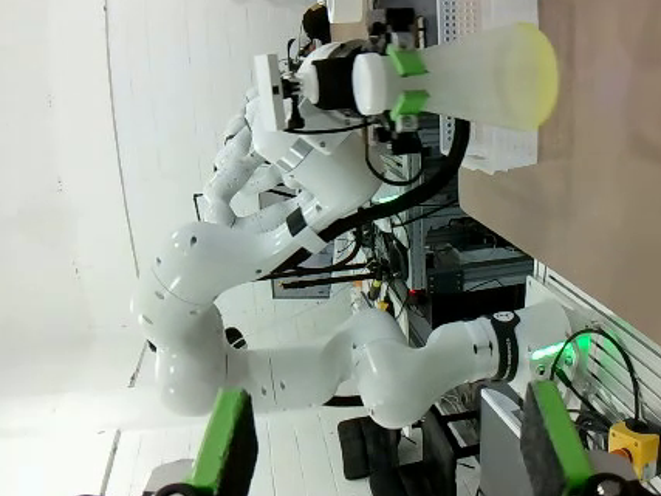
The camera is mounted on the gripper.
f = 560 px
**Question:** Which object has the greater depth, the point at (488, 437) or the point at (280, 22)?
**Answer:** That's the point at (280, 22).

**Question:** is the point at (141, 355) nearer to camera compared to the point at (421, 98)
**Answer:** no

**Question:** hey which is further back, the point at (42, 227) or the point at (438, 465)
**Answer:** The point at (42, 227) is further.

**Question:** What's the distance to the point at (90, 67) from the camera position?
**Answer:** Roughly 4.38 m.

**Question:** I need the actual distance from the point at (280, 22) to the point at (90, 67), not the on-screen one.
**Answer:** I get 1.70 m.

**Question:** How far apart, point to point, are the point at (438, 465) and the point at (42, 227)?
**Answer:** Around 4.23 m.

